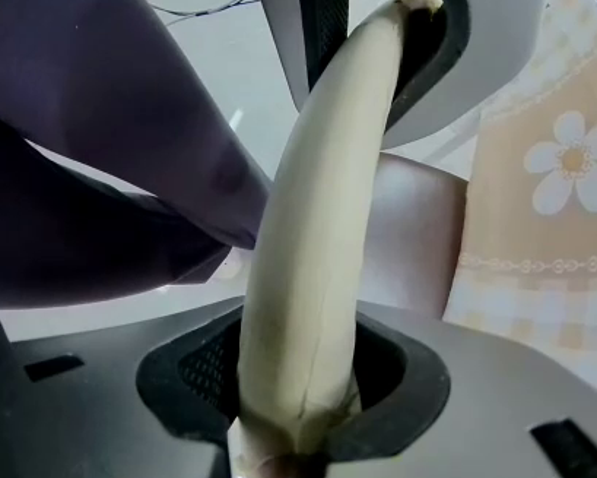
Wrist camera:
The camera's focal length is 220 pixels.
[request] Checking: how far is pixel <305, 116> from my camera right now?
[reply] roughly 2.7 inches
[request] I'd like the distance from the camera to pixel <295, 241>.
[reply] roughly 2.5 inches
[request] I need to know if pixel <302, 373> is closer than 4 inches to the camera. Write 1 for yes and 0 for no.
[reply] 1
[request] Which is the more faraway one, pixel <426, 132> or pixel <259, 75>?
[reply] pixel <259, 75>
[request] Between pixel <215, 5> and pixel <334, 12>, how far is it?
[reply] roughly 60.0 inches
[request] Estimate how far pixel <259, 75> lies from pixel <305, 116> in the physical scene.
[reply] roughly 39.3 inches
